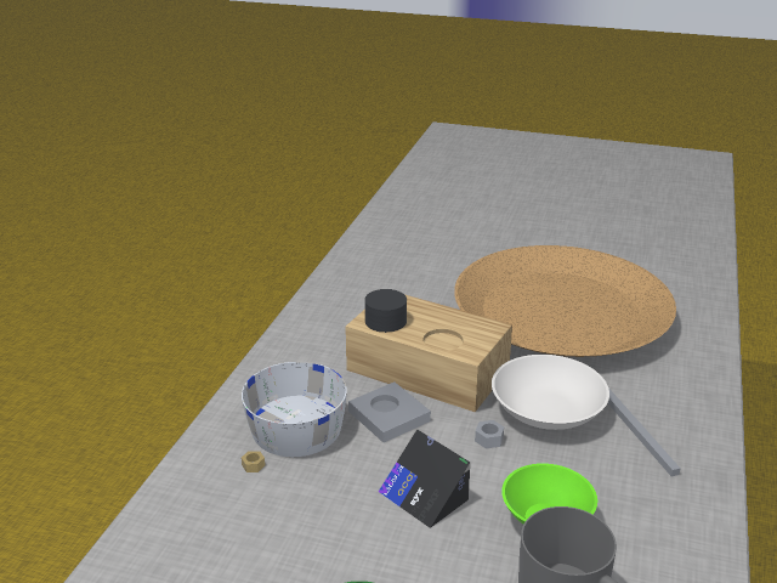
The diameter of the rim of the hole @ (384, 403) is 2.9 cm.
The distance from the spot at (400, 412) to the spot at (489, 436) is 9.5 cm.
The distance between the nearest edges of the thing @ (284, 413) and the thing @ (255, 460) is 1.0 cm.
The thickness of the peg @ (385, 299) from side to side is 4.5 cm.
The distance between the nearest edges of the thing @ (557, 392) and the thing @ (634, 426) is 1.6 cm.
